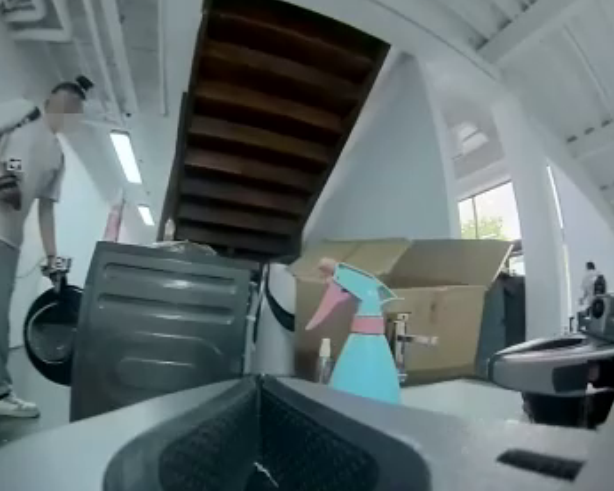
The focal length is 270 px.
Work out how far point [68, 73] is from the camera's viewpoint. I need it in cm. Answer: I'd estimate 146.4 cm.
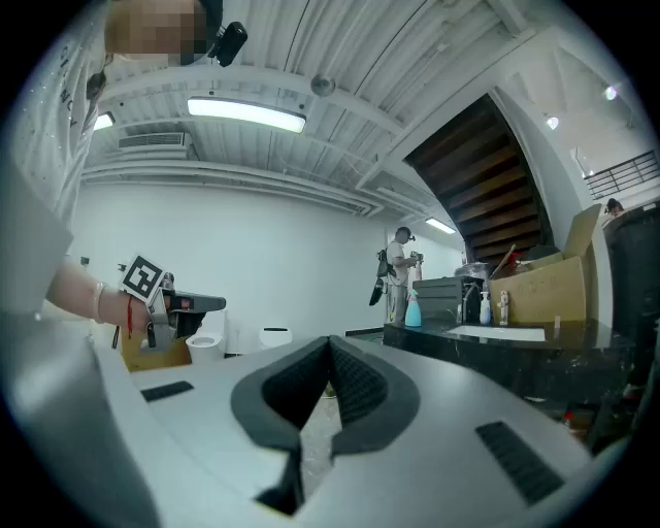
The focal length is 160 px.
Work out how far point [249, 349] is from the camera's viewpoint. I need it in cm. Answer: I'd estimate 179.9 cm.
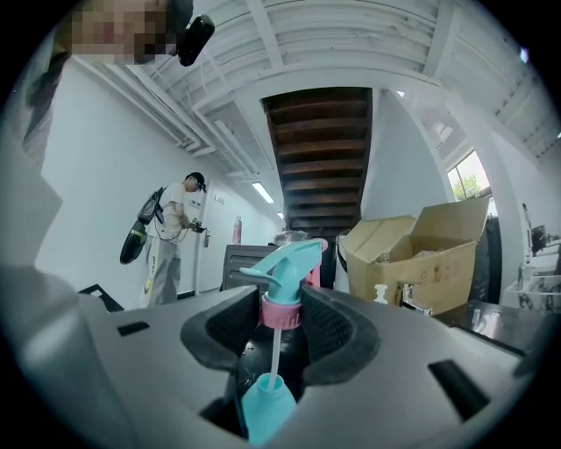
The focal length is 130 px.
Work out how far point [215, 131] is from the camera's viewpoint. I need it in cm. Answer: I'd estimate 140.2 cm.
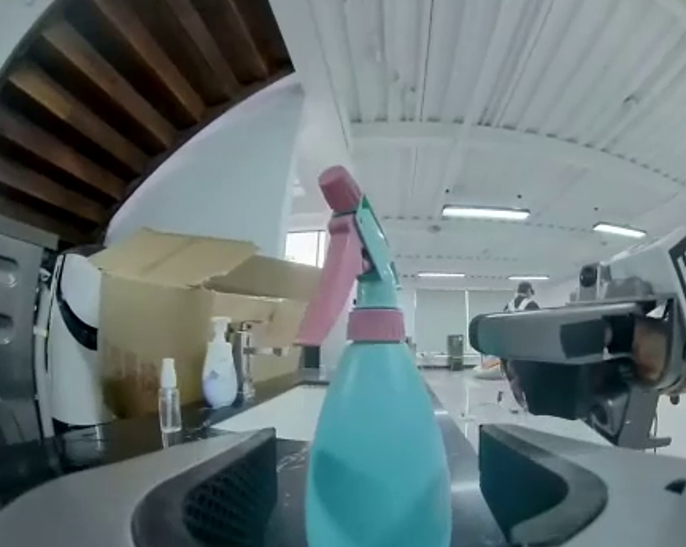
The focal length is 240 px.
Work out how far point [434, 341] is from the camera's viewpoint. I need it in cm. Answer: I'd estimate 345.4 cm.
